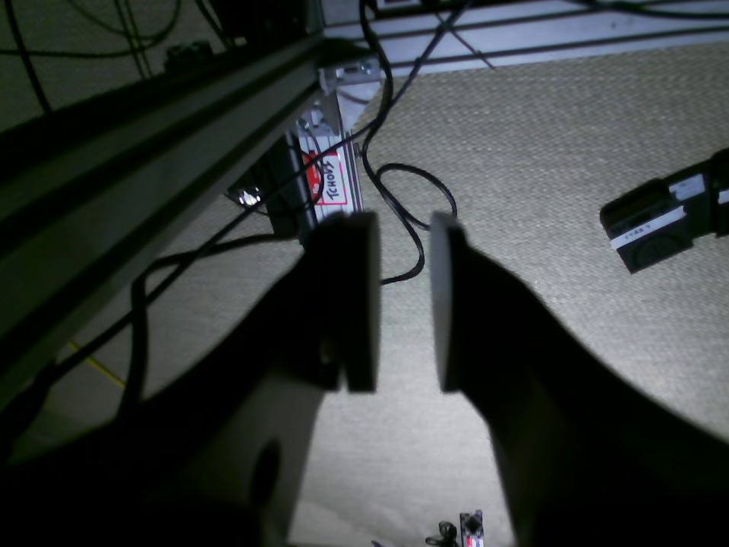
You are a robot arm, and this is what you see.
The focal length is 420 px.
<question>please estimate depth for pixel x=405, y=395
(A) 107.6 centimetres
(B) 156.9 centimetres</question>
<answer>(A)</answer>
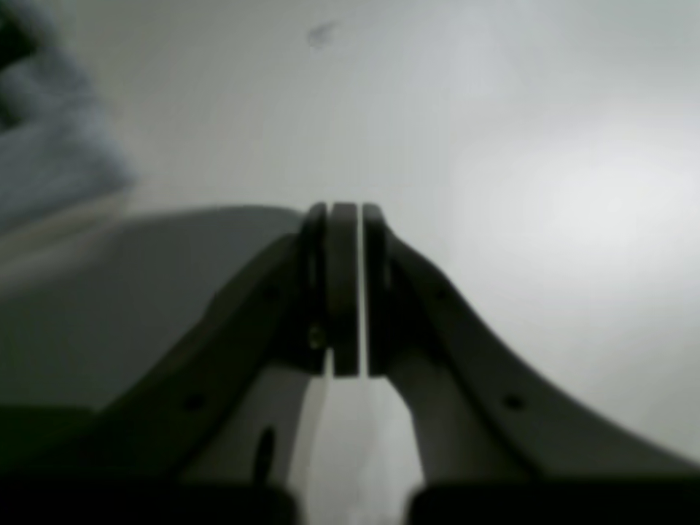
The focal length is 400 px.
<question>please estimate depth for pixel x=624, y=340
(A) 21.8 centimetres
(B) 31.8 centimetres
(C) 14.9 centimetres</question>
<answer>(C)</answer>
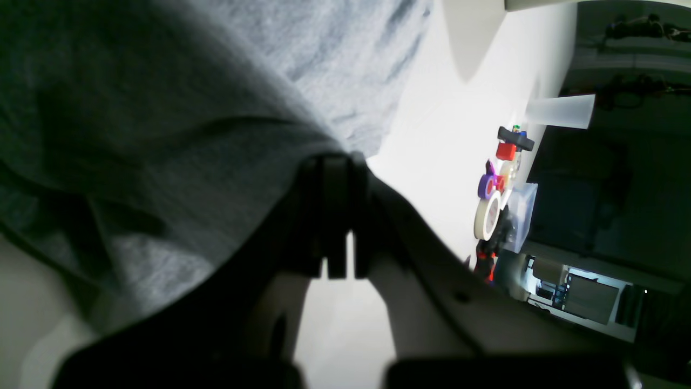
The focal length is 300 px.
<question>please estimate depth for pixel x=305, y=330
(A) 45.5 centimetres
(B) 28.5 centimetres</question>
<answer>(B)</answer>
